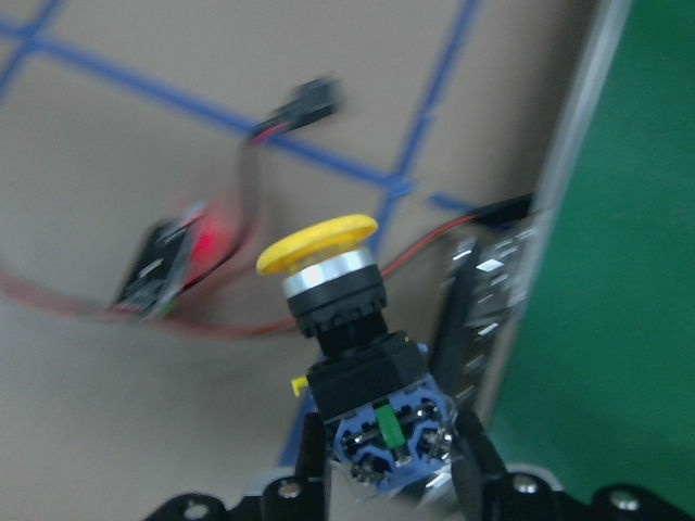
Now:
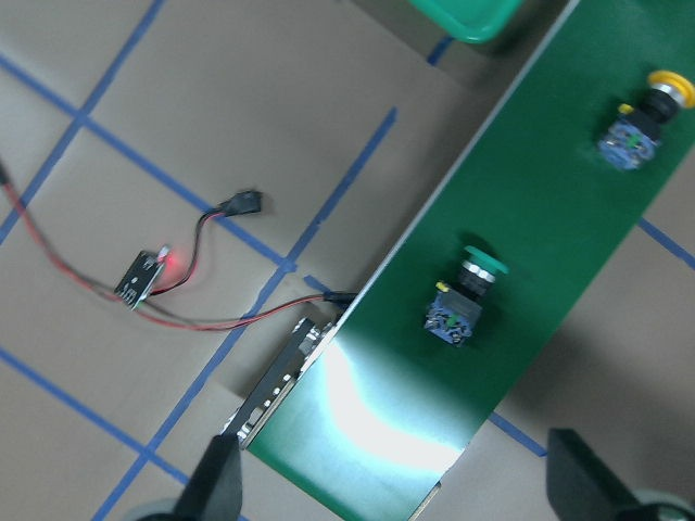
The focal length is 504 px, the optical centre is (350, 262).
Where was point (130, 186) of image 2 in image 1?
[116, 123]
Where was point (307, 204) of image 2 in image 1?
[402, 89]
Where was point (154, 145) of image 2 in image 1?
[144, 56]
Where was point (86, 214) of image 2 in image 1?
[46, 183]
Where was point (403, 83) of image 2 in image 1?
out of view
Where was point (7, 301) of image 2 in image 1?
out of view
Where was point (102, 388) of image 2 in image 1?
[124, 492]
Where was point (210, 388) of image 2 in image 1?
hidden
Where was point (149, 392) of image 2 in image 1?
[216, 473]
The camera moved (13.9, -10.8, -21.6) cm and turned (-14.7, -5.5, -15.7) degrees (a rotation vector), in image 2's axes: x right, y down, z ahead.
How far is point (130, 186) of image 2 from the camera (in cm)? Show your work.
In image 1: (116, 123)
Lens distortion: small
Without the rotation = (116, 123) rotated by (14.7, 5.5, 15.7) degrees = (215, -80)
Parallax in y = -80 - 186 = -266 px
Pixels from centre = -80 - 262 = -342 px
Depth = (focal length × move down - pixels from centre × move ahead) / parallax = (504 × (-10.8) - (-342) × (-21.6)) / (-266) = (-5443.2 - 7387.2) / (-266) = -12830.4 / (-266) = 48.2 cm
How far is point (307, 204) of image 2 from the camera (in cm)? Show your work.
In image 1: (402, 89)
Lens distortion: small
Without the rotation = (402, 89) rotated by (14.7, 5.5, 15.7) degrees = (533, -45)
Parallax in y = -45 - 204 = -249 px
Pixels from centre = -45 - 262 = -307 px
Depth = (focal length × move down - pixels from centre × move ahead) / parallax = (504 × (-10.8) - (-307) × (-21.6)) / (-249) = (-5443.2 - 6631.2) / (-249) = -12074.4 / (-249) = 48.5 cm
